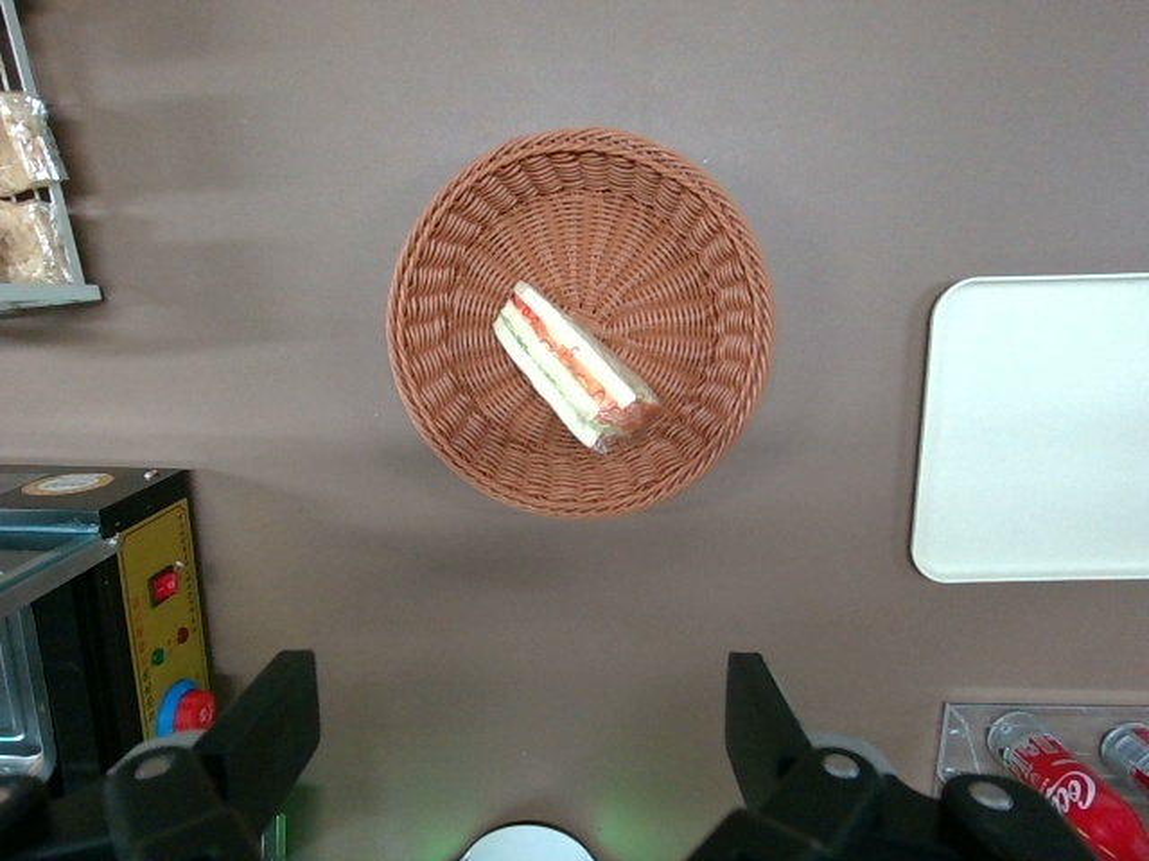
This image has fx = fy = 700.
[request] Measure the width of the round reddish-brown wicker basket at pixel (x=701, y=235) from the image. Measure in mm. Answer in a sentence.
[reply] The real-world width of the round reddish-brown wicker basket at pixel (x=701, y=235) is close to 290 mm.
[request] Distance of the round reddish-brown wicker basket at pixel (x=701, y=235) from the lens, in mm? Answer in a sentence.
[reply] The range from the camera to the round reddish-brown wicker basket at pixel (x=701, y=235) is 530 mm.
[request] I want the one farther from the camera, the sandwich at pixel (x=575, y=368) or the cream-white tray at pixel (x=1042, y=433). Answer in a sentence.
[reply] Between the sandwich at pixel (x=575, y=368) and the cream-white tray at pixel (x=1042, y=433), the more distant from the lens is the cream-white tray.
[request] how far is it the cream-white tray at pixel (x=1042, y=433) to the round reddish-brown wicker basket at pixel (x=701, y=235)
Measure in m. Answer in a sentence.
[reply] distance from the cream-white tray at pixel (x=1042, y=433) to the round reddish-brown wicker basket at pixel (x=701, y=235) is roughly 0.341 m
